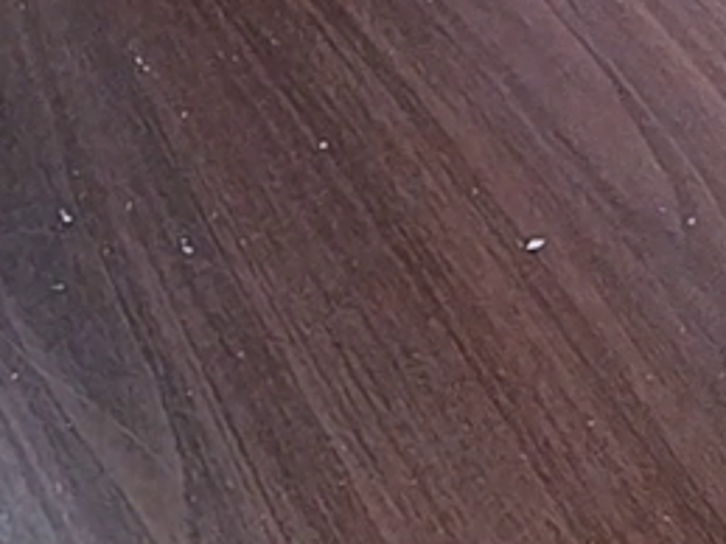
Check if pixel (651, 68) is closer to camera than pixel (259, 531). Return a boolean.
False
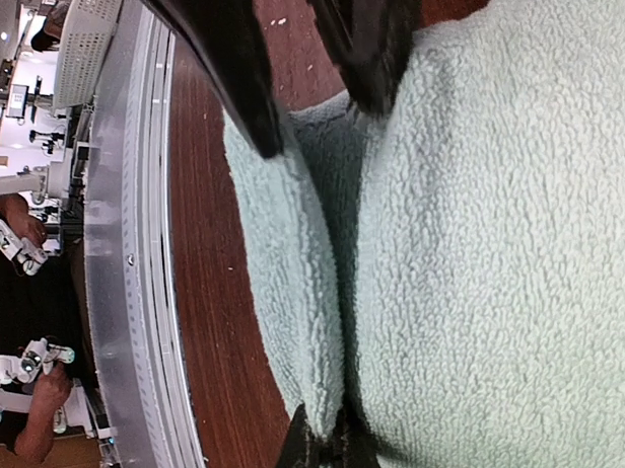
Check if pixel (186, 397) is closer to camera than pixel (261, 278). Return a boolean.
False
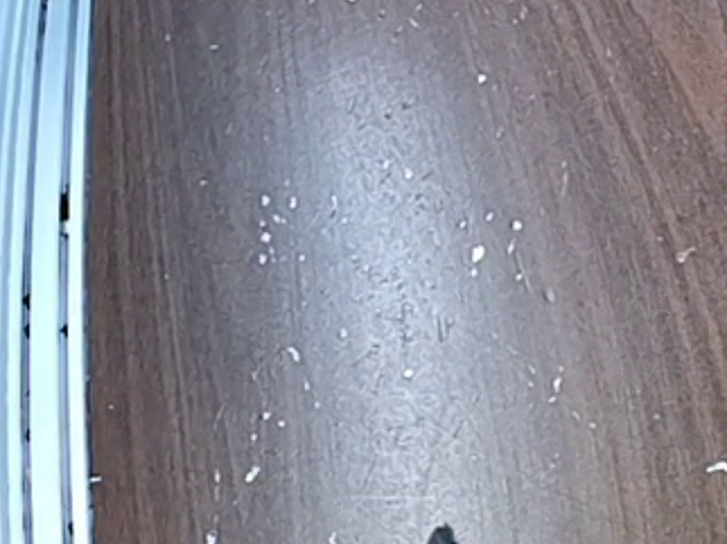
Check if pixel (249, 475) is closer to camera than pixel (631, 402). Return a boolean.
False
